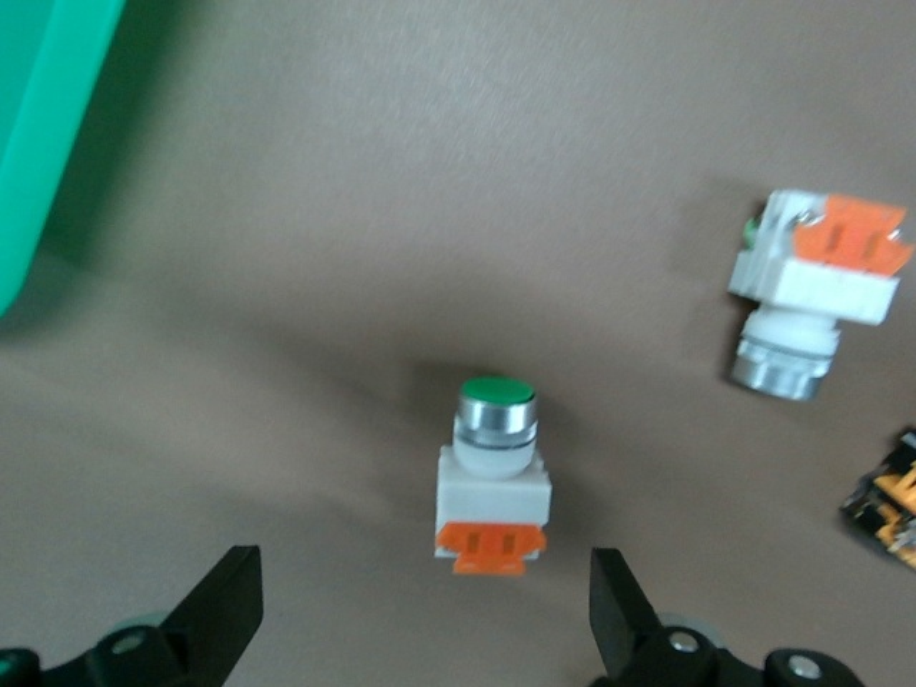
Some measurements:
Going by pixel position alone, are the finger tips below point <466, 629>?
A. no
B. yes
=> A
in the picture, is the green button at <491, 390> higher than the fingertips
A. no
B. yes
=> B
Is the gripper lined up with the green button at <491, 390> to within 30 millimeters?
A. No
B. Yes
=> A
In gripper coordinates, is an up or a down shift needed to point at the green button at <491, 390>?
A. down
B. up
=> B
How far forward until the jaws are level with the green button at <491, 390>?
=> 2.7 centimeters
